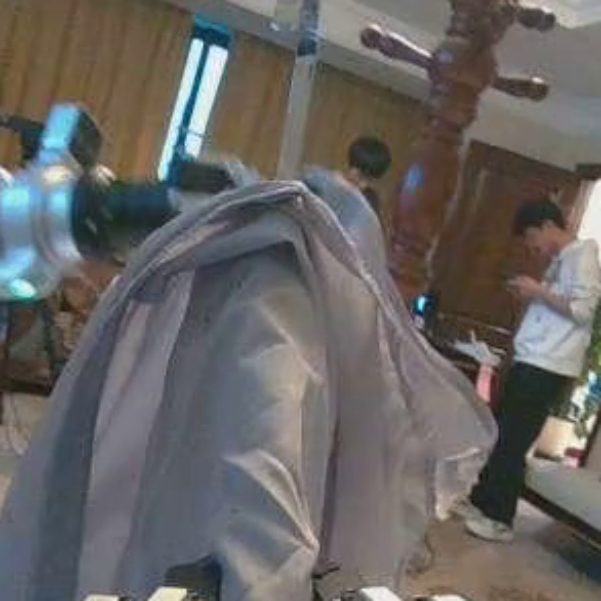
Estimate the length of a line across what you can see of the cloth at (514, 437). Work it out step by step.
Actual size ≈ 76.5 cm
Endpoints: (482, 513), (543, 369)
Apparent size = √((543 - 482)² + (513 - 369)²) = 156 px
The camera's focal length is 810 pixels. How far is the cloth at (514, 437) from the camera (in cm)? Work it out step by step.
Distance from the camera = focal length · actual size / apparent size = 810 · 76.5 / 156 = 397.2 cm
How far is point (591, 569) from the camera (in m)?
3.844
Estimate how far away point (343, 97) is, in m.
5.530
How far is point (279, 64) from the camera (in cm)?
524.4
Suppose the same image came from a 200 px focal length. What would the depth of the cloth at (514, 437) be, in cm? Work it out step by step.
Distance from the camera = focal length · actual size / apparent size = 200 · 76.5 / 156 = 98.1 cm
